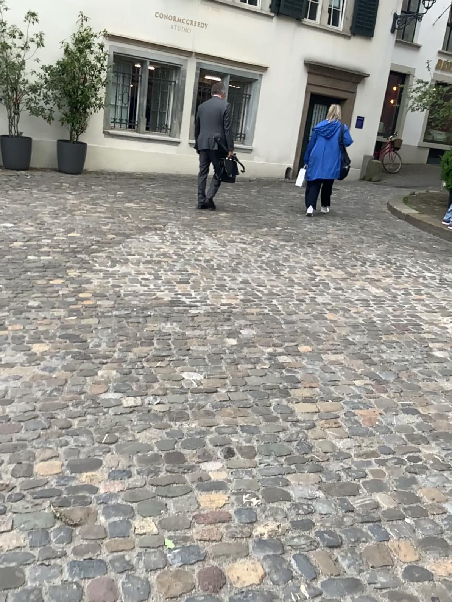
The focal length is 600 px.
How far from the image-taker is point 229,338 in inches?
147

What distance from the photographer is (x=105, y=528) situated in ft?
6.38

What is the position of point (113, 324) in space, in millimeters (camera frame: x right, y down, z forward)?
(-707, 149, 3784)

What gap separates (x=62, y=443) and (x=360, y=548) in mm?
1211

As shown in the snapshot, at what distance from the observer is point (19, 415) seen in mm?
2609

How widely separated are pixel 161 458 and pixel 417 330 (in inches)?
96.1

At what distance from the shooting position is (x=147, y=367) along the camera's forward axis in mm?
3215

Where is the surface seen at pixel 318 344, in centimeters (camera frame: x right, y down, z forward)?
(57, 27, 377)

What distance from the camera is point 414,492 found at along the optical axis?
2.31m

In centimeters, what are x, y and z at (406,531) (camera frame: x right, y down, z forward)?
(62, 79, 208)

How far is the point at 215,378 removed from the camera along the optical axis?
3.15m

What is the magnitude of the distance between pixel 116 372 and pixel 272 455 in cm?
102

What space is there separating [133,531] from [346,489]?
83 cm

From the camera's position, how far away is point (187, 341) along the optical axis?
361 cm

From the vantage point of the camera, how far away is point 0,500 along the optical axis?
2041mm

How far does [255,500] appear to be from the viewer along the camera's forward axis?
2.17 m

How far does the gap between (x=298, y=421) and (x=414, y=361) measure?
118 cm
